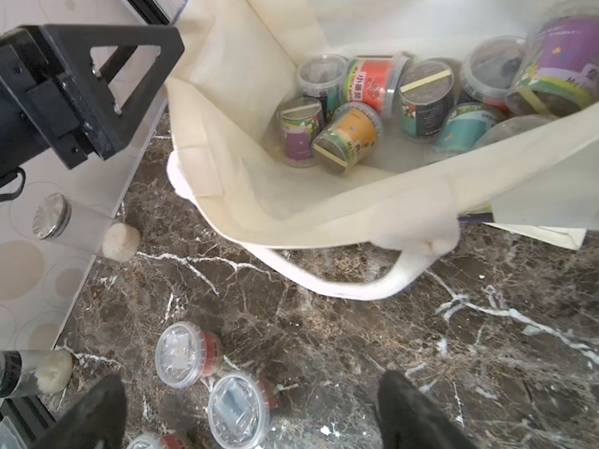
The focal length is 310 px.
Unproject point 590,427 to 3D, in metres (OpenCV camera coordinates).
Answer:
(0.229, 0.151, 0.300)

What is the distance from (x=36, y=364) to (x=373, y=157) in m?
0.600

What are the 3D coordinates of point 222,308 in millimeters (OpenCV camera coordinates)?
(-112, 111, 443)

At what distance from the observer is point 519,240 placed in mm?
354

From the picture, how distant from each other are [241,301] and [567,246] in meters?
0.353

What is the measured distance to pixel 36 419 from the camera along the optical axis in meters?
0.493

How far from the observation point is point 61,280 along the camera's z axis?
579mm

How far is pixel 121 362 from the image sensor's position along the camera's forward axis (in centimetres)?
47.3

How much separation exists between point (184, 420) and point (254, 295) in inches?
7.13

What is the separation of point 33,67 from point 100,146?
46mm

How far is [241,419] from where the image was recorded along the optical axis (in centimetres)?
33.0

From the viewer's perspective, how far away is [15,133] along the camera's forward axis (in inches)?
6.09

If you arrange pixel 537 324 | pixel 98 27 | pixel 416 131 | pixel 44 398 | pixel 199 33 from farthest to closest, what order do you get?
pixel 44 398 > pixel 416 131 > pixel 537 324 > pixel 199 33 > pixel 98 27

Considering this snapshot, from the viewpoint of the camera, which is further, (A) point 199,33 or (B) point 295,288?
(B) point 295,288

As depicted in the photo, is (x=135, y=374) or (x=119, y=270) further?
(x=119, y=270)

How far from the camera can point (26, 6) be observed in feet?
1.429

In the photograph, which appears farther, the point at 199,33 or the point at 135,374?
the point at 135,374

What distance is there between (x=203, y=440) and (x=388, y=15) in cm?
52.4

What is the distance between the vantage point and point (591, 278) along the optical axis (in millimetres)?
328

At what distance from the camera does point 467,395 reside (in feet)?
1.082

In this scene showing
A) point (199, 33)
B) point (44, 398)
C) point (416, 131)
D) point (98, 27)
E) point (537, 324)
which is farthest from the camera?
point (44, 398)

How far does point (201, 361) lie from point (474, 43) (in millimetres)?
446

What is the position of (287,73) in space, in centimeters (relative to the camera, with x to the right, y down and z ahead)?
(-1.9, -18.5, 40.7)
